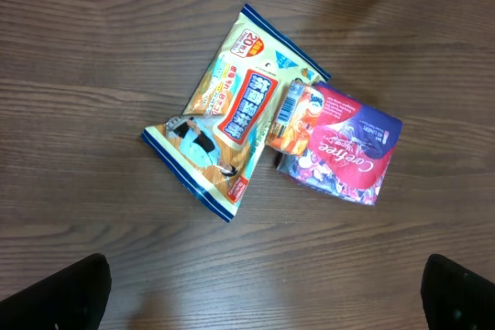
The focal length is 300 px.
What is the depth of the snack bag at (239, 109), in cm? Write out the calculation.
Physical span: about 21.4 cm
Edge pixels: (182, 181), (292, 44)
Apparent span = sqrt((292 - 182)^2 + (181 - 44)^2) = 176 px
Distance = focal length * physical span / apparent span = 300 * 21.4 / 176 = 36.5 cm
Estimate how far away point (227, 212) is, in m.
0.334
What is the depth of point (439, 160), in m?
0.461
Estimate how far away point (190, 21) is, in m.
0.361
